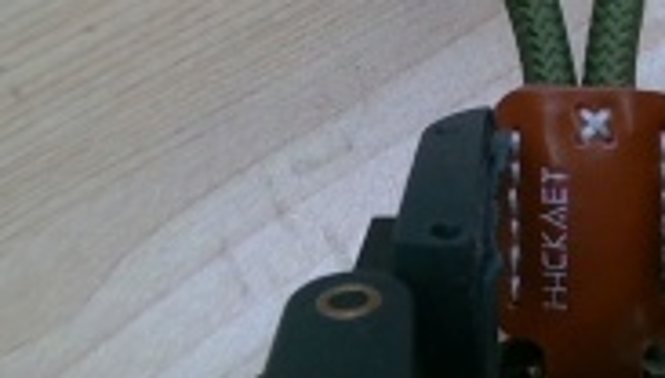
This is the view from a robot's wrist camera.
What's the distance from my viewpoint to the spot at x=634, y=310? I'd estimate 92 mm.
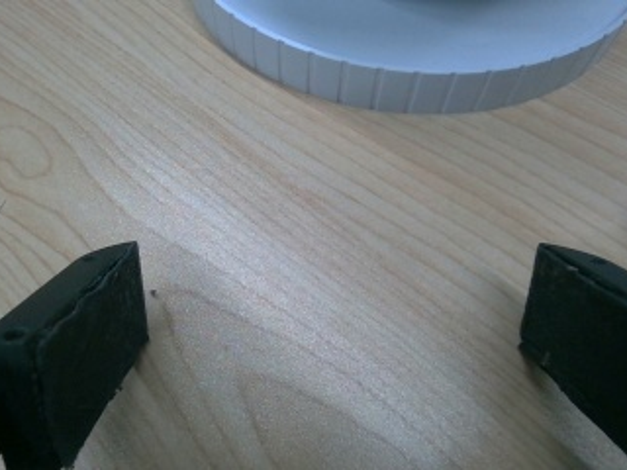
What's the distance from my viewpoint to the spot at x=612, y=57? I'd estimate 144 mm.
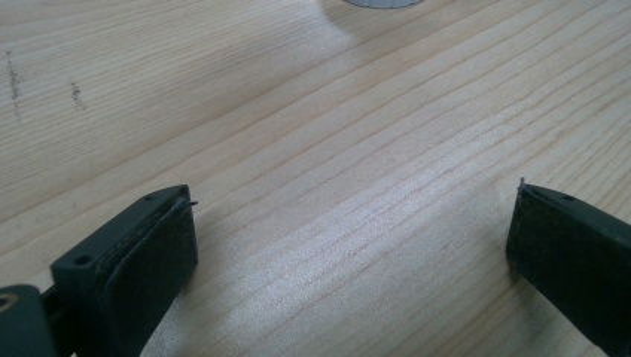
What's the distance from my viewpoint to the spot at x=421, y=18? I'd estimate 141 mm.
